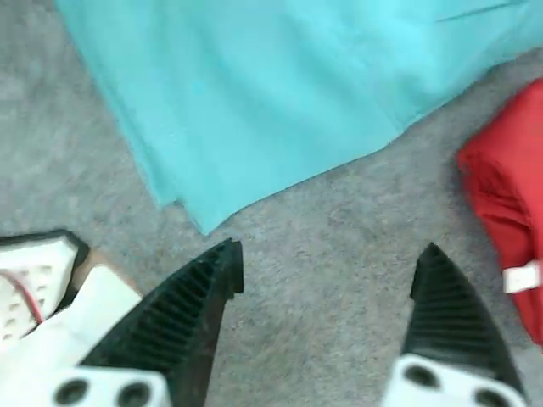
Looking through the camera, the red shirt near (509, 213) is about eighteen centimetres away.
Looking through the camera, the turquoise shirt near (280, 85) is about seventeen centimetres away.
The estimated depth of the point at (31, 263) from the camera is seventeen centimetres.
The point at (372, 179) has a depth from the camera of nineteen centimetres.
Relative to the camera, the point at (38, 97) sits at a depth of sixteen centimetres.
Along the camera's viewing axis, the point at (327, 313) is twenty-two centimetres out.
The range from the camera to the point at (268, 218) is nineteen centimetres.
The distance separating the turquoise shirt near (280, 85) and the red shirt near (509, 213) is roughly twelve centimetres.
